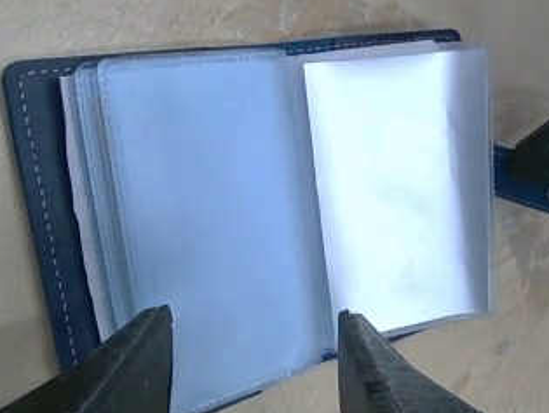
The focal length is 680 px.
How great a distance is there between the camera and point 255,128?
0.194m

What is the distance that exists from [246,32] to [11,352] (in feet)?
0.366

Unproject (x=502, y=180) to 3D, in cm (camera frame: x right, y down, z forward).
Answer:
(8.7, -1.0, 25.7)

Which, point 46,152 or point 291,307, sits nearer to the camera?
point 46,152

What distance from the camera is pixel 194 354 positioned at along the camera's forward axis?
0.613 ft

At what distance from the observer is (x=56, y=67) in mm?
170

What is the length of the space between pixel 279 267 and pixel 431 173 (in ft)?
0.203

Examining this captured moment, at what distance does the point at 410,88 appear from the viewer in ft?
0.702

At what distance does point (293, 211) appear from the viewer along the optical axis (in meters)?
0.203

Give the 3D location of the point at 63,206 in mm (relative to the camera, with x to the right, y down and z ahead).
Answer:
(-52, 0, 169)

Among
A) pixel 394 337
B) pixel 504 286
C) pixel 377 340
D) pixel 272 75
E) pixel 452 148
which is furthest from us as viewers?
pixel 504 286

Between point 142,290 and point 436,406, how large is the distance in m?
0.103

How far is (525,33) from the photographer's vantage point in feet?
0.961

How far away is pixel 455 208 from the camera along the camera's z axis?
22.9 centimetres

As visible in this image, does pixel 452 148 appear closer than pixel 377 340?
No

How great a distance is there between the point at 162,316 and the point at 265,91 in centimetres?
8.0

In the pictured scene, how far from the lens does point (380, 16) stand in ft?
0.787

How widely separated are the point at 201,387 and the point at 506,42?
7.60 inches

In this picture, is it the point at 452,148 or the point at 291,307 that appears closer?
the point at 291,307

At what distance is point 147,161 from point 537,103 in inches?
7.75

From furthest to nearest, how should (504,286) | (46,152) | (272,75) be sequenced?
1. (504,286)
2. (272,75)
3. (46,152)

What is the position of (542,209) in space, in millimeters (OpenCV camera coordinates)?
(103, 1, 257)

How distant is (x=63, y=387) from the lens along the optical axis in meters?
0.099
